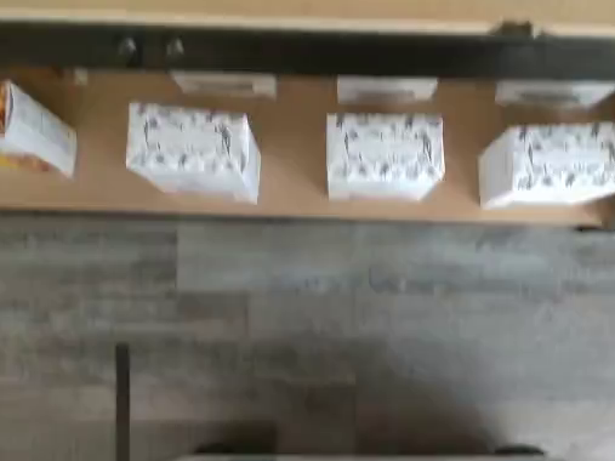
I'd like the distance from the camera to the point at (x=466, y=79). About 35.5 centimetres
Please determine how far apart the point at (x=416, y=141) and the point at (x=265, y=123) are. About 25.2 centimetres
Tell me the distance from the camera to the point at (x=265, y=123). About 93.4 centimetres
Camera-to-point at (x=578, y=288) range? About 97.9 centimetres
Is the point at (x=489, y=69) farther from the camera than the point at (x=416, y=141), or is it the other way around? The point at (x=416, y=141)
Please tell me the depth of the point at (x=28, y=86) as seen from the camera. About 94.5 centimetres
How far away does the point at (x=468, y=43) sit from the point where this was shot? About 30.9 centimetres
What is the Euclidean distance between the point at (x=578, y=288) and the point at (x=489, y=69)? About 71.5 centimetres
